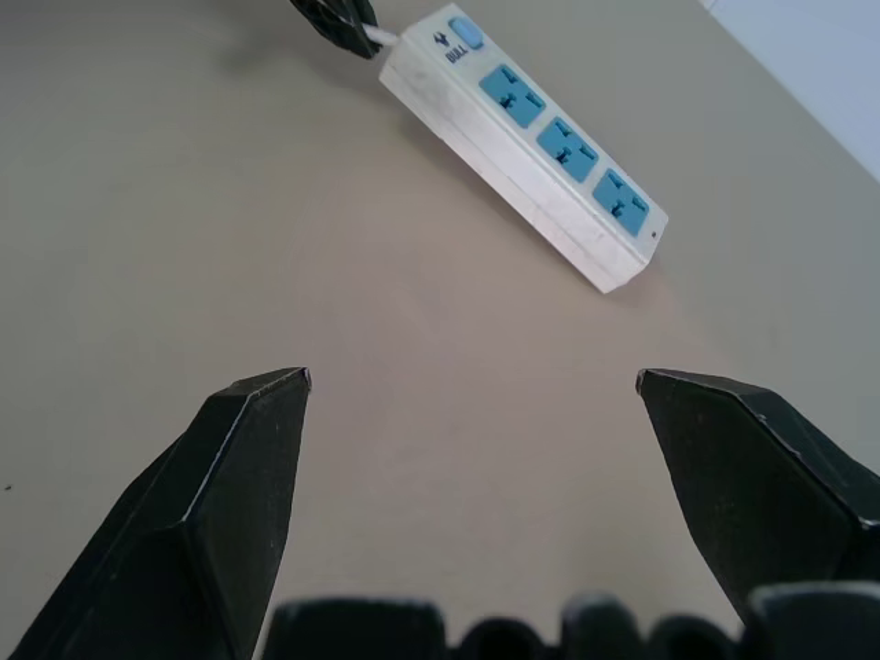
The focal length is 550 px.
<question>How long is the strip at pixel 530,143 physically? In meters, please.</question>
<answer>0.179</answer>
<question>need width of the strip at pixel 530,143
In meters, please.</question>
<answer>0.061</answer>
